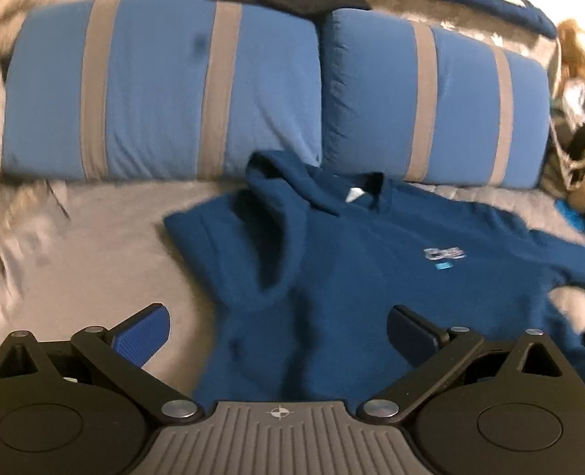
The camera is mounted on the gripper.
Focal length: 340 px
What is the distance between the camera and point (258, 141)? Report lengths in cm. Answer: The camera is 54.3 cm from point (258, 141).
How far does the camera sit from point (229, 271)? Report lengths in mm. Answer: It's roughly 368 mm from the lens.
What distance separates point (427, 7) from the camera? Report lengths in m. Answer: It's 0.604 m away.
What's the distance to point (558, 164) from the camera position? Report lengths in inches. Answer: Roughly 25.3 in.
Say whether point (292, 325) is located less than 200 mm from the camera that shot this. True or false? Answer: false
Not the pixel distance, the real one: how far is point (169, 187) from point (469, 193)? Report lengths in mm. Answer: About 575 mm, straight-line.
